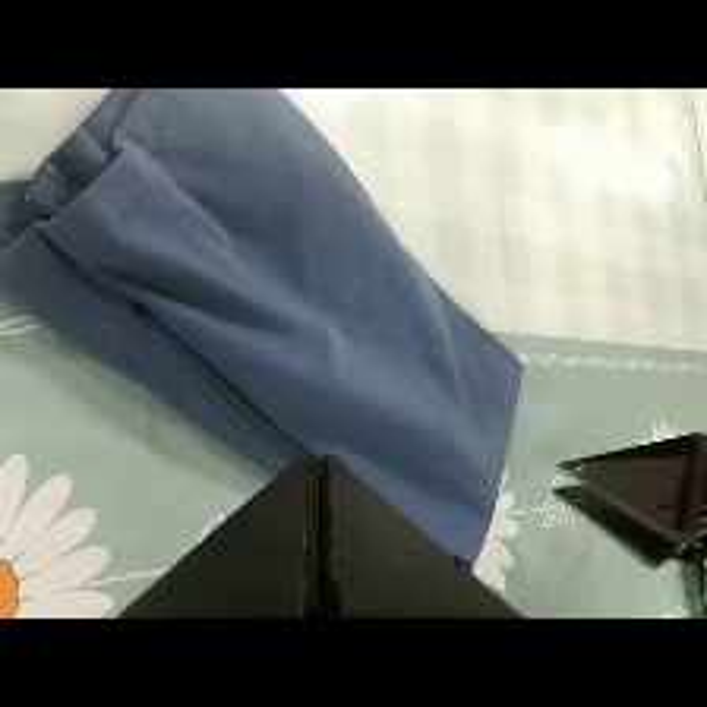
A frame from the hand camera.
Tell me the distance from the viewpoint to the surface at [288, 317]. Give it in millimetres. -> 429 mm.
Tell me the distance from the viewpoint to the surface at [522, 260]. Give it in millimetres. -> 595 mm.
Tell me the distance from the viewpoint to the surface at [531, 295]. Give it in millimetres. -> 596 mm.
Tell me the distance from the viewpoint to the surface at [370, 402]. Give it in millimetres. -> 460 mm.
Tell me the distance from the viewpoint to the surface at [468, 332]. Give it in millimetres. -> 535 mm.
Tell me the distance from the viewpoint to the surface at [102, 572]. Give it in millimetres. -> 333 mm.
